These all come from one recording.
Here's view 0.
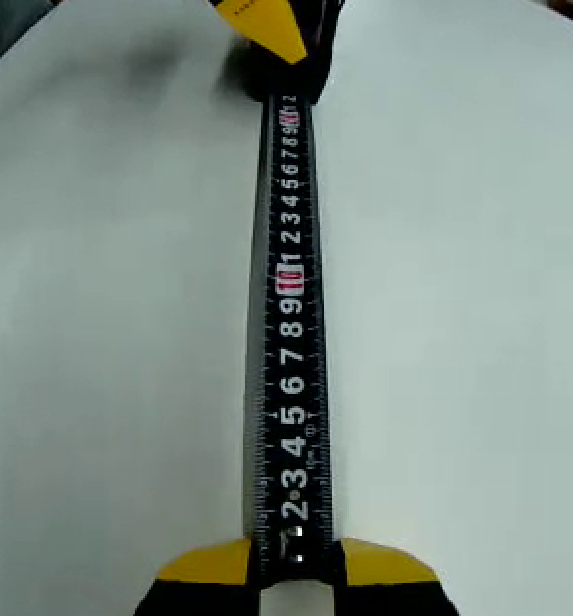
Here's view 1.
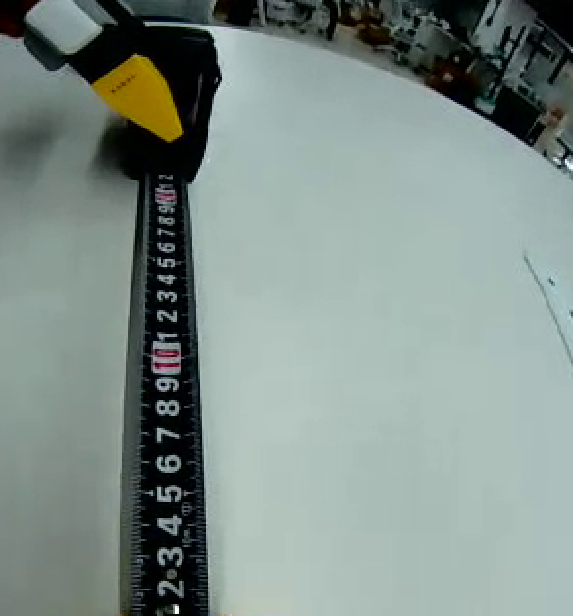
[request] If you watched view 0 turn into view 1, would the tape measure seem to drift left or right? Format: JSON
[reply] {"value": "left"}
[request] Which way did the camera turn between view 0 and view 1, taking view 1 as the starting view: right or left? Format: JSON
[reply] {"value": "left"}
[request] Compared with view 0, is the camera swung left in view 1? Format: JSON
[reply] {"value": "no"}
